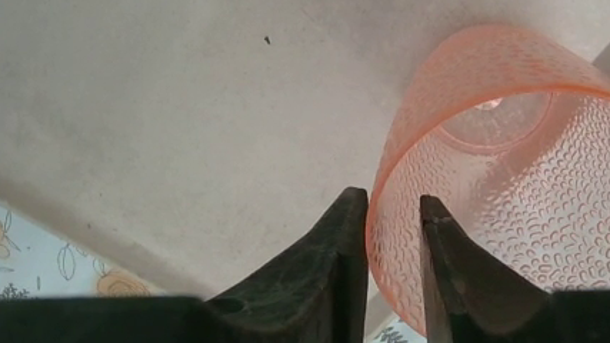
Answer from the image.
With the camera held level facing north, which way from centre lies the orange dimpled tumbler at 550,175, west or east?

east

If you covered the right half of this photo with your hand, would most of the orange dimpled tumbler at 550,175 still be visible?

no

